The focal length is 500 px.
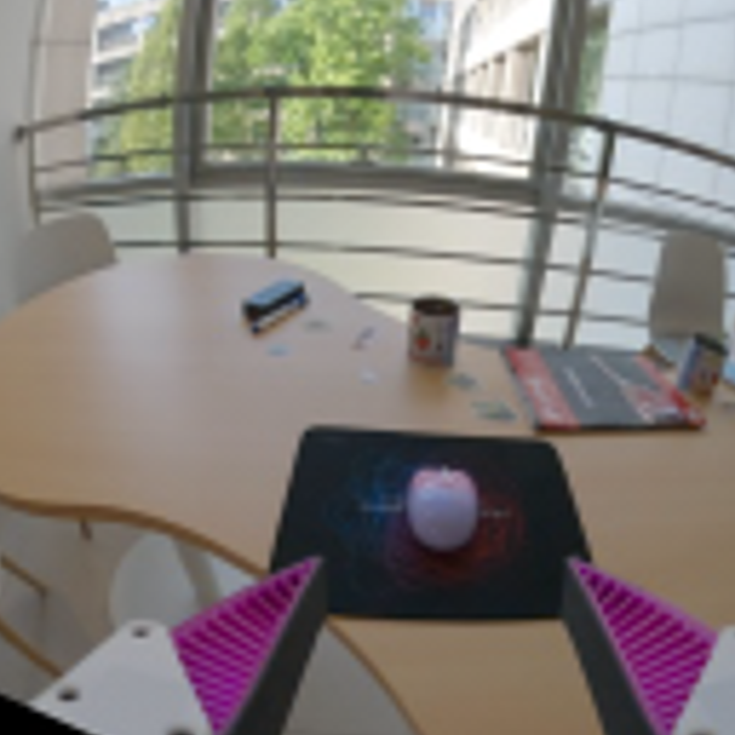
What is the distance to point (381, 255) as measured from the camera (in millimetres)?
2041

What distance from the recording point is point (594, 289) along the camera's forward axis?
6.599 ft

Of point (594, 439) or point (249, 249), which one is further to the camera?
point (249, 249)

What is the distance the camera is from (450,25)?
1.588 m

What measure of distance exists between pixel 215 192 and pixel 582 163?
1.524 m

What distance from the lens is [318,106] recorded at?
69.19 inches

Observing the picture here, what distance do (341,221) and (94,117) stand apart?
4.199 ft

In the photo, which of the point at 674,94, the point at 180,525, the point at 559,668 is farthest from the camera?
the point at 674,94

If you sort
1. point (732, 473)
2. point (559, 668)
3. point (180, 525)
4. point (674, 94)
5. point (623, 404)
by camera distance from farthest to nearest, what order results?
point (674, 94) → point (623, 404) → point (732, 473) → point (180, 525) → point (559, 668)

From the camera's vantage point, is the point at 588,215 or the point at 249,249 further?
the point at 249,249

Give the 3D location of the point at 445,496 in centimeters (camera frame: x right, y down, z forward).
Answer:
(6.7, 11.5, 43.5)

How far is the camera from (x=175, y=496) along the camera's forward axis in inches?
19.06

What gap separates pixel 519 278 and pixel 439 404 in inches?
62.71

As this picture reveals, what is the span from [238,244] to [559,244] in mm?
1357

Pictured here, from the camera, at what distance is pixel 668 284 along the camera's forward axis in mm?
1492

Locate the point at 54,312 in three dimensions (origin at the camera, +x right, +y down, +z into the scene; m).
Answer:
(-0.646, -0.113, 0.870)

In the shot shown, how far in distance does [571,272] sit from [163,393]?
1.802m

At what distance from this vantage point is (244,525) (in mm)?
458

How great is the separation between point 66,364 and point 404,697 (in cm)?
68.8

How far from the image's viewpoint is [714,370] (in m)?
0.651

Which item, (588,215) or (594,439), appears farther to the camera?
(588,215)

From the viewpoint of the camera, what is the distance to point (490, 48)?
161.9 centimetres

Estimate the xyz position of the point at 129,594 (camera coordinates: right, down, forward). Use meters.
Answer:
(-0.672, 0.597, 1.150)
